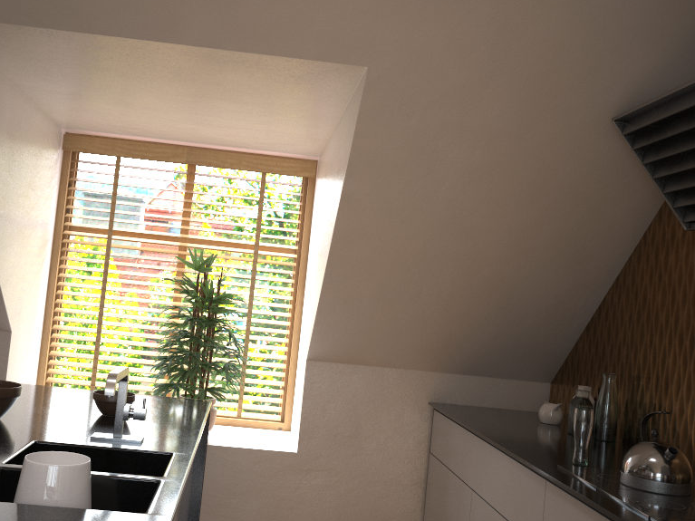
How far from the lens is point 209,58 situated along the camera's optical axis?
9.18 feet

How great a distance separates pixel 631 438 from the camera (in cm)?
329

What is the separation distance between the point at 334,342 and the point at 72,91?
66.2 inches

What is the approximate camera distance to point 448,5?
258cm

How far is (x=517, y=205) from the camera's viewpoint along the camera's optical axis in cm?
323

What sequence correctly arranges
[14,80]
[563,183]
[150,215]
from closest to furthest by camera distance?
[563,183] → [14,80] → [150,215]

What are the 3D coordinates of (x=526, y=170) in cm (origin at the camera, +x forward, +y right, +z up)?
(310, 68, 34)

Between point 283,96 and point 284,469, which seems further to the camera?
point 284,469

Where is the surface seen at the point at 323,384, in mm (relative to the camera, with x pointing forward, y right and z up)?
(4024, -124, -622)

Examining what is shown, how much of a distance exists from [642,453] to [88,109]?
2867 millimetres

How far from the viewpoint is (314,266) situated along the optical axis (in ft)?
13.4

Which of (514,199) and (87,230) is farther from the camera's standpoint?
(87,230)

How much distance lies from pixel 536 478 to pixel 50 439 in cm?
151

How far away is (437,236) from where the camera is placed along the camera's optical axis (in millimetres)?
3363

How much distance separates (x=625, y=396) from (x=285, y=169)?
86.4 inches

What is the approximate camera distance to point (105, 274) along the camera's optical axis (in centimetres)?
444

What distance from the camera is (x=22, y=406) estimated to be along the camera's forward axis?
2.72 m

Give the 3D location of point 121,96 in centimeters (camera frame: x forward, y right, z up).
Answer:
(349, -100, 72)

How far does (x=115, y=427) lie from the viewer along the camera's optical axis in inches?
91.7

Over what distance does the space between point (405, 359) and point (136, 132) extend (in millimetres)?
1891

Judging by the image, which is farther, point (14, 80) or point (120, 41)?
point (14, 80)

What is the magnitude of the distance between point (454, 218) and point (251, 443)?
1.66 metres

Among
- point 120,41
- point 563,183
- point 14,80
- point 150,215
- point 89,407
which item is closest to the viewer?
point 120,41
